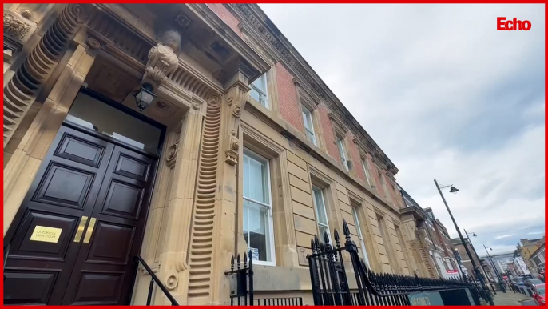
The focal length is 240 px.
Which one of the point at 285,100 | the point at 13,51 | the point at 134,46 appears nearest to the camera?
the point at 13,51

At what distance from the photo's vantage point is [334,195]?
24.8ft

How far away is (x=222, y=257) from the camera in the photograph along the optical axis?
3.35 metres

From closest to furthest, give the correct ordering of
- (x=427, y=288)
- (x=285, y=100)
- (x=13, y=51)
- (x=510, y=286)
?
1. (x=13, y=51)
2. (x=427, y=288)
3. (x=285, y=100)
4. (x=510, y=286)

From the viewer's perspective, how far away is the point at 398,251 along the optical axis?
10508 mm

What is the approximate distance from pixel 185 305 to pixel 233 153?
228 cm

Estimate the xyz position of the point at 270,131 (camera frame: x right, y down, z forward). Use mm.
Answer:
(-90, -570, 6090)

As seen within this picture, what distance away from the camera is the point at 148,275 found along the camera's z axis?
3055 millimetres

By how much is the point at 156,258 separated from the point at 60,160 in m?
1.80

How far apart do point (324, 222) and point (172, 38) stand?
19.2 feet

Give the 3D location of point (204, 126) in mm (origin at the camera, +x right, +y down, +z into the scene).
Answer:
(-1270, -507, 4473)

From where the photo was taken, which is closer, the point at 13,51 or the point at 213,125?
the point at 13,51

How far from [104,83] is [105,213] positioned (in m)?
1.99

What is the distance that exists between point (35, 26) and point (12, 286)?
2787 millimetres

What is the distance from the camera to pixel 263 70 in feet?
17.5

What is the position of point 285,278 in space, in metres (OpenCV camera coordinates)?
(0.19, 2.06, 4.07)

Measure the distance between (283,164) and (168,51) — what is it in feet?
11.1

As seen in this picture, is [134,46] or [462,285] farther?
[462,285]

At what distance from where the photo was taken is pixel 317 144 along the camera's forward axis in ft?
28.9

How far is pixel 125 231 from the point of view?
3422 millimetres

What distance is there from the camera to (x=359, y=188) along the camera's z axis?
988 cm

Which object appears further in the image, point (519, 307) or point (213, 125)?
point (519, 307)

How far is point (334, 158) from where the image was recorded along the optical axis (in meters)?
9.23
